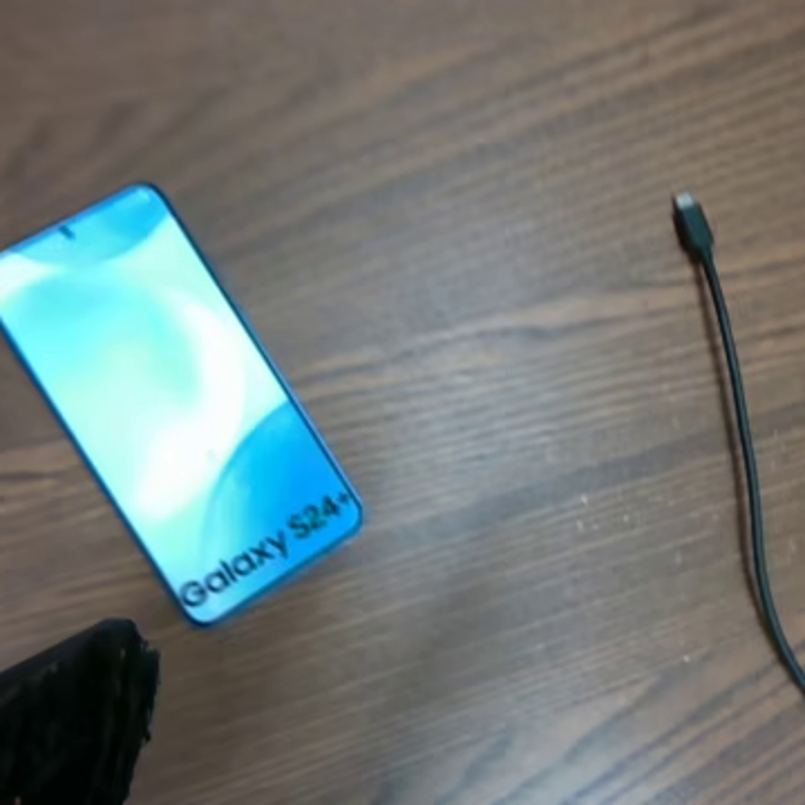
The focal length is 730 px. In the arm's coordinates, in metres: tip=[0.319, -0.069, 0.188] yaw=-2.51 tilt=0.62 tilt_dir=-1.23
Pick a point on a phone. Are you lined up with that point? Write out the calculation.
Phone: pixel (204, 450)
Spot straight below the gripper: (403, 552)
Error right in the image ≈ -0.075 m
Error up in the image ≈ 0.039 m
Image right, in the arm's axes = (cos(yaw), sin(yaw)) = (cos(-2.51), sin(-2.51)) = (-0.807, -0.590)
Image up, in the arm's axes = (-sin(yaw), cos(yaw)) = (0.590, -0.807)
Move = error right × image right + error up × image up = -0.075 × (-0.807, -0.590) + 0.039 × (0.590, -0.807) = (0.084, 0.013) m
New position = tip + move = (0.319, -0.069) + (0.084, 0.013) = (0.403, -0.056) m
Length of the move = √(0.084² + 0.013²) = 0.085 m
Lined up (within 0.02 m)? 0.085 ≥ 0.02, so no
